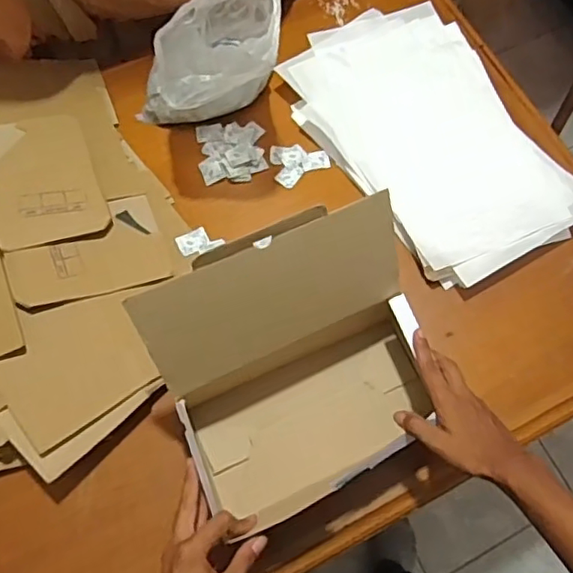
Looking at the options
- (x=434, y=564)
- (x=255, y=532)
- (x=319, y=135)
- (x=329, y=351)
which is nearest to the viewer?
(x=255, y=532)

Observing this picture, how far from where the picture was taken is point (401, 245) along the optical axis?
2.606 feet

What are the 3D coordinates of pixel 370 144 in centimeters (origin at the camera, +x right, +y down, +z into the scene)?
(12.5, -21.2, 87.9)

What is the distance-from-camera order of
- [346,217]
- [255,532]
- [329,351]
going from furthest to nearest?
[329,351]
[346,217]
[255,532]

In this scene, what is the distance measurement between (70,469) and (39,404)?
83mm

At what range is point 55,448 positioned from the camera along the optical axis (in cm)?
68.9

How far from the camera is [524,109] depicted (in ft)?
2.877

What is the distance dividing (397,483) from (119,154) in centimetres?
57.2

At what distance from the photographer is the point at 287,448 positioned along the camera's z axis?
73.5cm

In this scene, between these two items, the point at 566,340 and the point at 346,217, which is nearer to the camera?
the point at 346,217

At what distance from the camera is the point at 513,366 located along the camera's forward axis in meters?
0.762

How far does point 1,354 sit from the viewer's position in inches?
27.93

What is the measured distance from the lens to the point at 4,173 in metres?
0.777

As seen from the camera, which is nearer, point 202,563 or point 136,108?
point 202,563

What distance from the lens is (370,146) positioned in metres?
0.879

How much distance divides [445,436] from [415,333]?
0.401 feet

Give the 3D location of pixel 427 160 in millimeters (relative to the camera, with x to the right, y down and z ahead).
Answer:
(211, -188, 873)

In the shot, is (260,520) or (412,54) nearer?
(260,520)

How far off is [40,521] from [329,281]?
1.401 feet

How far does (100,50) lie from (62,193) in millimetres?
307

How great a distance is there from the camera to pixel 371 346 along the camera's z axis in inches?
29.65

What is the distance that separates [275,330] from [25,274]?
309 millimetres

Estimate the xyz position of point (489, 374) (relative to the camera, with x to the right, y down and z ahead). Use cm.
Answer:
(26.4, 11.4, 76.4)
